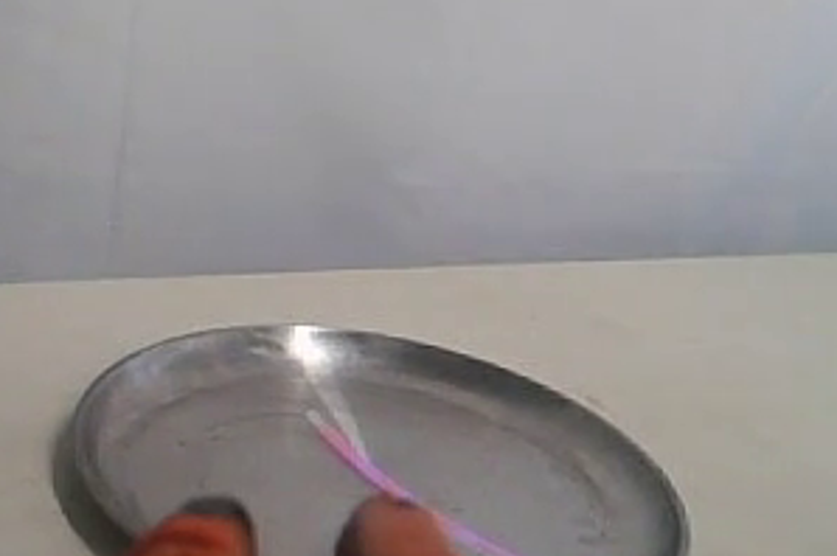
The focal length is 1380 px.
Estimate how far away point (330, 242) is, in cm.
94.0
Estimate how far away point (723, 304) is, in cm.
87.8
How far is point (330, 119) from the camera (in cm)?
90.5
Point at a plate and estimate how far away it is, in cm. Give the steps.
Position in the image: (206, 414)
Edges: (74, 457), (682, 505)
Size in the image = √((682 − 74)² + (505 − 457)²) = 610 px
True size ≈ 25.5 cm
Depth = focal length × true size / size in the image = 1380 × 25.5 / 610 = 57.7 cm
